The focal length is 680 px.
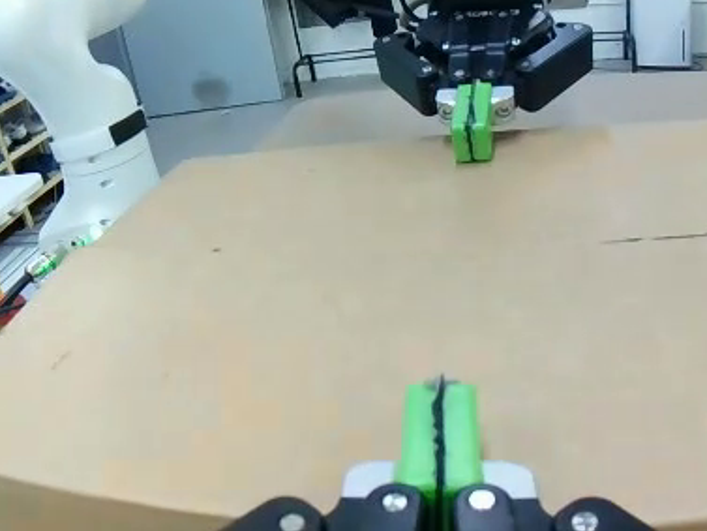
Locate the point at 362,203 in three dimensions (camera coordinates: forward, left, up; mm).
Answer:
(298, -4, 27)

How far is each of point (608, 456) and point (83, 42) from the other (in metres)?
0.661

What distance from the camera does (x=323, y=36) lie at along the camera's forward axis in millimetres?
4072

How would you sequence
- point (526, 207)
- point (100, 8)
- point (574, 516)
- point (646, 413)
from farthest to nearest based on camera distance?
point (100, 8), point (526, 207), point (646, 413), point (574, 516)

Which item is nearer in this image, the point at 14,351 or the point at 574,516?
the point at 574,516

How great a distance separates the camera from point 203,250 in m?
0.284

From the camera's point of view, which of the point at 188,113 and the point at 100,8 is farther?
the point at 188,113

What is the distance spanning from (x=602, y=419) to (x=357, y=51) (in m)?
4.161

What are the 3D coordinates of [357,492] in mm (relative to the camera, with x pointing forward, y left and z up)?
(114, 0, -40)

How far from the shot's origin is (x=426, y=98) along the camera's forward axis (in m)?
0.343

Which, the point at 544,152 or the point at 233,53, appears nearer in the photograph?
the point at 544,152

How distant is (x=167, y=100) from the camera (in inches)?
160.98

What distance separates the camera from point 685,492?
13.8cm

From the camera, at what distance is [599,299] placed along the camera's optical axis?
8.13 inches

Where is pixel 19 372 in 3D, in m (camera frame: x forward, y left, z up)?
(0.225, 0.124, -0.040)

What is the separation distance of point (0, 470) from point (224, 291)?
10.7cm

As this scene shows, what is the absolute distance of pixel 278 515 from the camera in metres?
0.101

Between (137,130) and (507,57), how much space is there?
1.658ft

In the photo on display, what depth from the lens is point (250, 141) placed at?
11.344ft

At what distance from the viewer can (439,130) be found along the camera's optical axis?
0.668 m

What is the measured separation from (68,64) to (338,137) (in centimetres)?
29.5

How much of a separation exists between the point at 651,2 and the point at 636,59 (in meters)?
0.349

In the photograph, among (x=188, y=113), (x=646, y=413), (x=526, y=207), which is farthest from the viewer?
(x=188, y=113)
